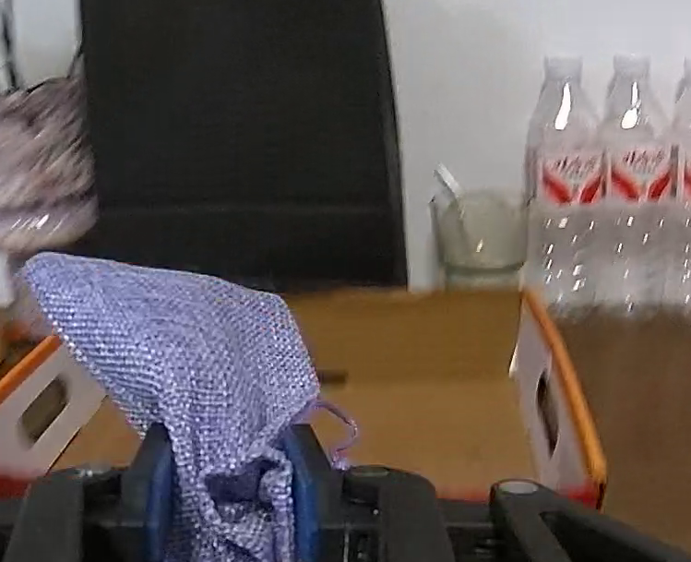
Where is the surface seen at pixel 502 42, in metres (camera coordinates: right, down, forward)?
(0.142, -0.204, 0.563)

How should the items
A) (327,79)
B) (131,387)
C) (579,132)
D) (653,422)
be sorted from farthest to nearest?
(579,132), (327,79), (653,422), (131,387)

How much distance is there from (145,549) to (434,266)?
56.3 centimetres

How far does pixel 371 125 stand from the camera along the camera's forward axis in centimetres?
48.8

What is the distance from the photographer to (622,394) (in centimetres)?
46.7

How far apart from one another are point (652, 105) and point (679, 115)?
0.028 metres

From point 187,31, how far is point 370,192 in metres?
0.190

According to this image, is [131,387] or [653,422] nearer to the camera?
[131,387]

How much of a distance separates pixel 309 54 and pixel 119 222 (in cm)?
21.6

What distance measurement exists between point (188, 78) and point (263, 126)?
0.237ft

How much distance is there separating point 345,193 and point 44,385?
0.841ft

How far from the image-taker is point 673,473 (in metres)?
0.374

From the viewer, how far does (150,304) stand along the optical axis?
0.486ft

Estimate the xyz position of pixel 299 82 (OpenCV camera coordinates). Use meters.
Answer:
(-0.032, -0.147, 0.493)

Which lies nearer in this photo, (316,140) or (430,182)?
(316,140)

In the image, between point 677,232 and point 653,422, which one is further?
point 677,232

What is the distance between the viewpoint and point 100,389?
0.487 meters

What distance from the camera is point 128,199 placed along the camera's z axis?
549 millimetres

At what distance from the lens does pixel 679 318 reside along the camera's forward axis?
574mm

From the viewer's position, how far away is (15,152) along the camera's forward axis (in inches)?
21.23

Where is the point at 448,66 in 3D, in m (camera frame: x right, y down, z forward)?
(0.094, -0.186, 0.578)

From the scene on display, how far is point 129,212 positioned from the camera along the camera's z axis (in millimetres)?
552

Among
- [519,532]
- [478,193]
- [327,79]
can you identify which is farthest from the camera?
[478,193]
